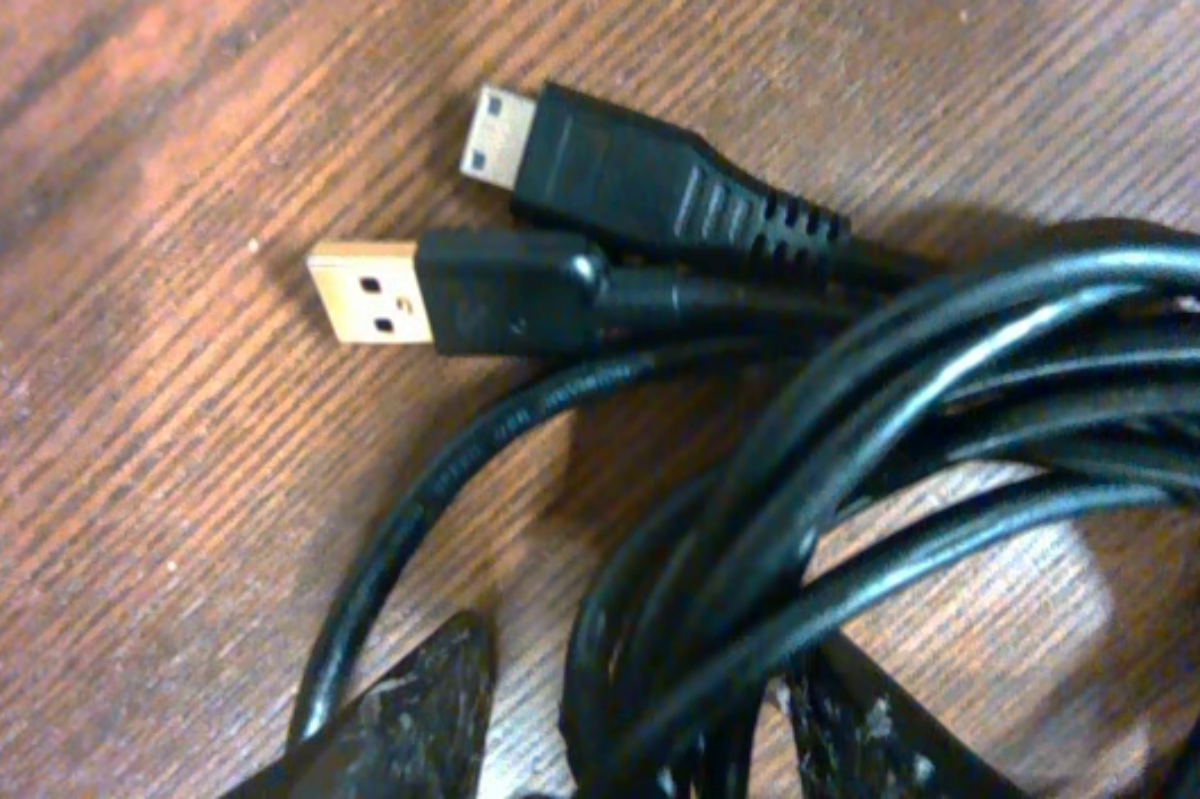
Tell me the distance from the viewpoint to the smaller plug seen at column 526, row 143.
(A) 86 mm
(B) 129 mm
A
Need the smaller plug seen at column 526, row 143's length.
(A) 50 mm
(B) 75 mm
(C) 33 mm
A
